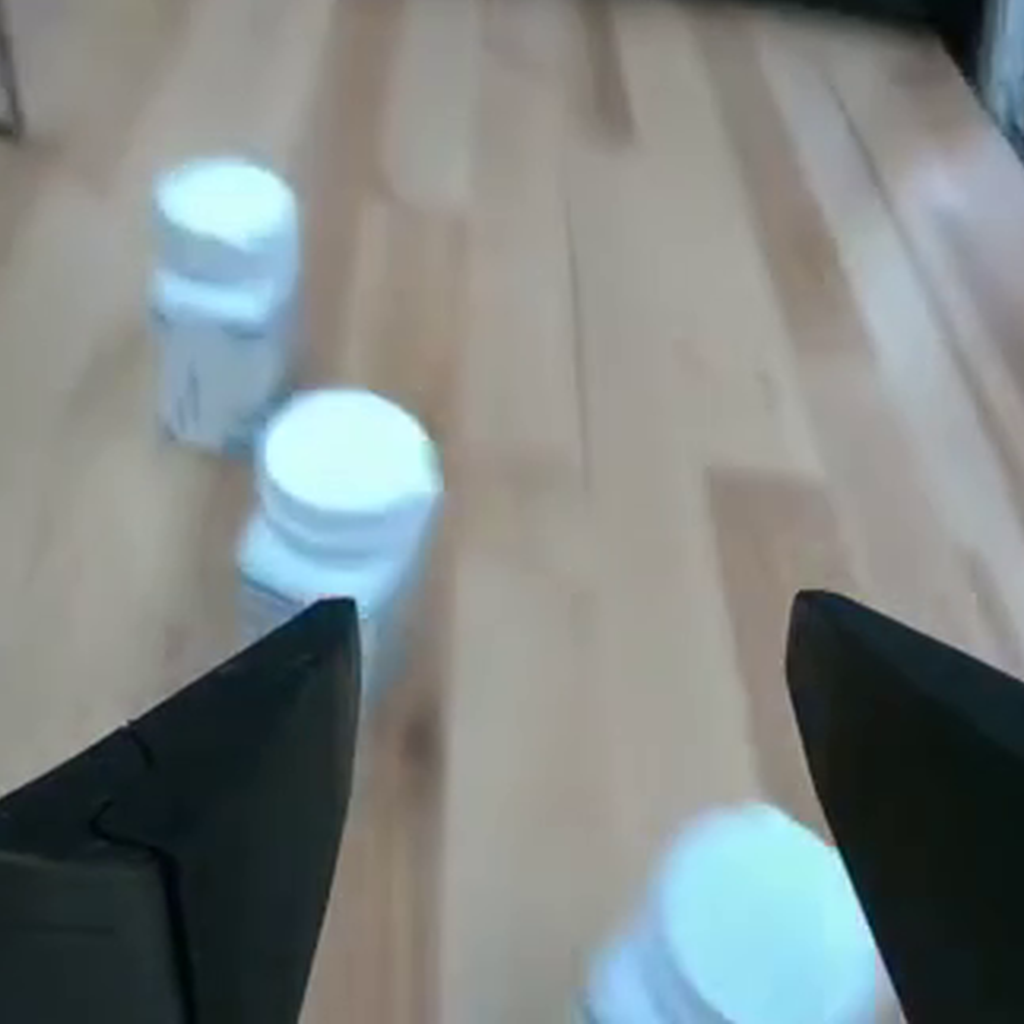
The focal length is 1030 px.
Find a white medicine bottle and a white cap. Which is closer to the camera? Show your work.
White medicine bottle: pixel (337, 531), depth ≈ 22.5 cm
White cap: pixel (226, 210), depth ≈ 29.1 cm
Compare the depths: 22.5 < 29.1
Closer: white medicine bottle
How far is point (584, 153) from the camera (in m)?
0.520
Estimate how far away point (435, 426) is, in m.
0.365
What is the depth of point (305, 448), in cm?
23.2
